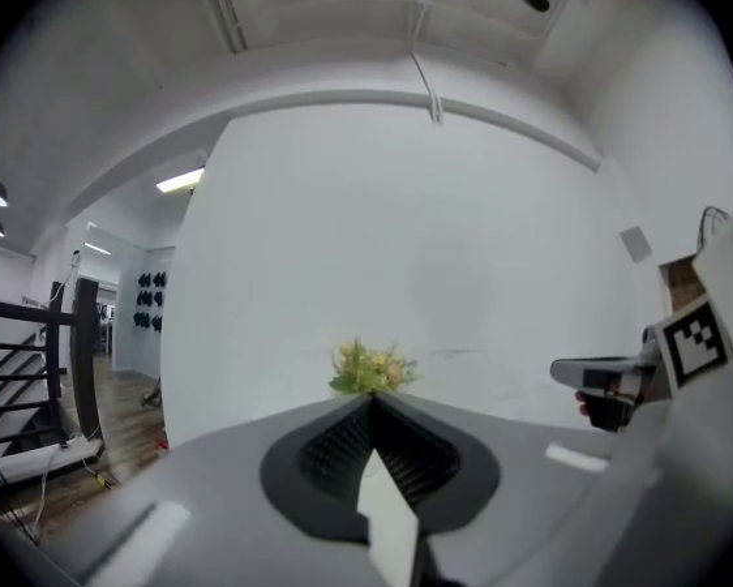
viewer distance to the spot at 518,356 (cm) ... 51
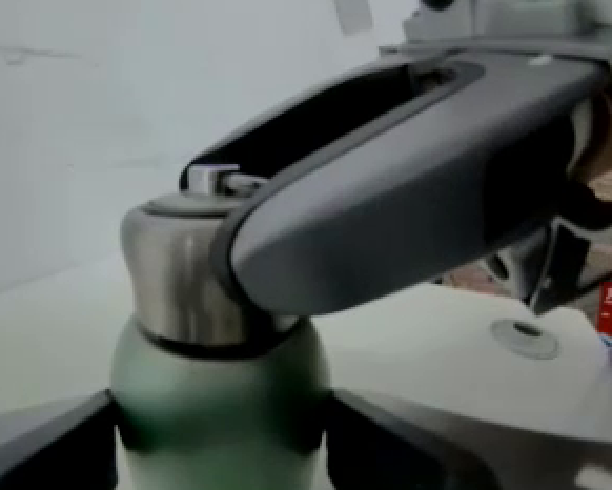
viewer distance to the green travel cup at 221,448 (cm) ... 9
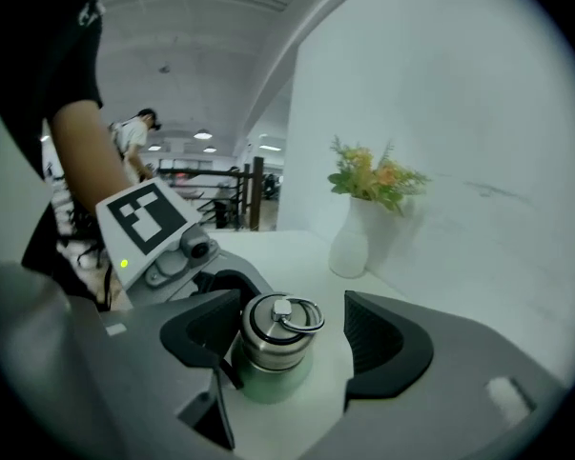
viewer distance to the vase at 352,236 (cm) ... 33
